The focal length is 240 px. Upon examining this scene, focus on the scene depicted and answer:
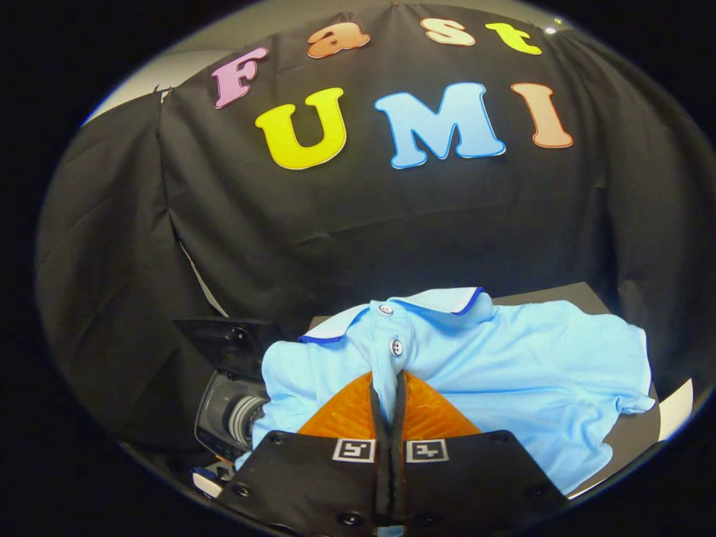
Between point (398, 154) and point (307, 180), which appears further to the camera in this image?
point (307, 180)

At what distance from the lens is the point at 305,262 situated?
0.909m

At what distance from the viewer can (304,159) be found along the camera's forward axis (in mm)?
736

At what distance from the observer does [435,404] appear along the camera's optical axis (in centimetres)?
9.1

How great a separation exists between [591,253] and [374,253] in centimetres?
82.1

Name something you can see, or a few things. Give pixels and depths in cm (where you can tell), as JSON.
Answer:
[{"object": "light blue polo shirt", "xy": [506, 365]}, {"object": "black cloth wall", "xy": [387, 216], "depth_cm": 78.1}, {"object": "dark tabletop", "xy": [566, 292]}, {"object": "washing machine", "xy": [231, 406], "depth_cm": 43.3}]

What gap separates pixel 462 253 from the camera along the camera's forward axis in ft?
2.539

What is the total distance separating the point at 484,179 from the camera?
2.019ft

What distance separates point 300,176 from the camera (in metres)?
0.760

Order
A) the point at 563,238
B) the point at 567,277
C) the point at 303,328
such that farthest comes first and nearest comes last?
the point at 303,328, the point at 567,277, the point at 563,238

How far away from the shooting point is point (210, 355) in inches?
19.23

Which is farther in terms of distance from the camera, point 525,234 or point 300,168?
point 300,168

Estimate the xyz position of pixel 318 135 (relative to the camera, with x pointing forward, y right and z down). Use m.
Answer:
(0.686, -0.149, -0.500)

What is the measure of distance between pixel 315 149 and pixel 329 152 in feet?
0.170

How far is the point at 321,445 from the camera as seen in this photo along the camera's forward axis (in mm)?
60

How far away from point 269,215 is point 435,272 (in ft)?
2.114

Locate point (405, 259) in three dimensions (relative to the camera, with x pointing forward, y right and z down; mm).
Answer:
(845, 165, -38)

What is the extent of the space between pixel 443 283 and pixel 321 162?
2.154 ft
